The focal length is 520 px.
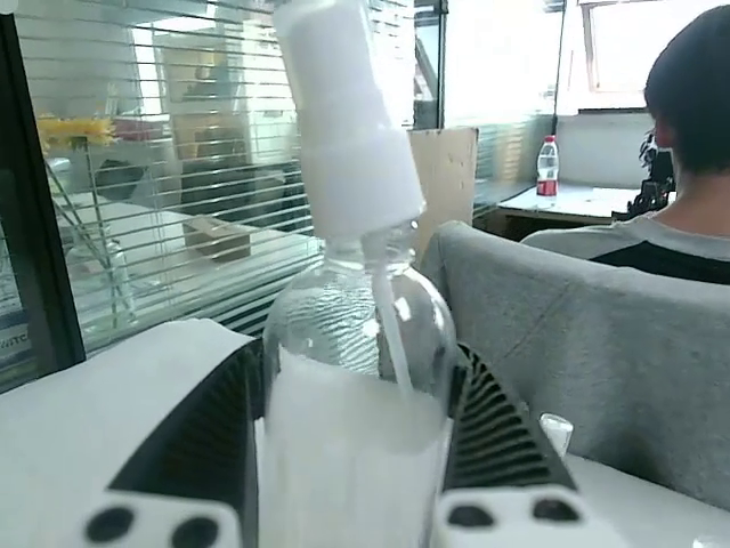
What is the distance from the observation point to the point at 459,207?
1.06m

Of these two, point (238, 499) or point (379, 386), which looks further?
point (379, 386)

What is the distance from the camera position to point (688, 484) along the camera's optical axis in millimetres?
437

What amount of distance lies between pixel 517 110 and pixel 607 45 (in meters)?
0.40

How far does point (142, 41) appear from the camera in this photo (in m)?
0.59

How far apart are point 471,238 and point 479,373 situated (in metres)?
0.42

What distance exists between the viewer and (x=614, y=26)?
4.837 feet

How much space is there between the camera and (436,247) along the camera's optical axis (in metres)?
0.54

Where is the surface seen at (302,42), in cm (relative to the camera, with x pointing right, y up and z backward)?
(-1.1, 4.3, -10.0)

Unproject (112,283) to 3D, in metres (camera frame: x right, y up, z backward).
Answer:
(-0.296, -0.019, -0.622)

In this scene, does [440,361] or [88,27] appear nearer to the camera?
[440,361]

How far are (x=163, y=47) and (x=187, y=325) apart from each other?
34.3 centimetres

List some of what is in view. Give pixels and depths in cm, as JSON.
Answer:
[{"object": "bottle", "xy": [342, 331], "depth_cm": 11.2}]

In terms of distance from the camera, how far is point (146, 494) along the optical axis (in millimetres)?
75

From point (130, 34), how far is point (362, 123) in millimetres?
584

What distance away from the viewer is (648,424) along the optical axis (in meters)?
0.45

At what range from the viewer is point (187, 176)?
68.1 centimetres

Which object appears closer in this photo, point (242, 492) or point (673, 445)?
point (242, 492)
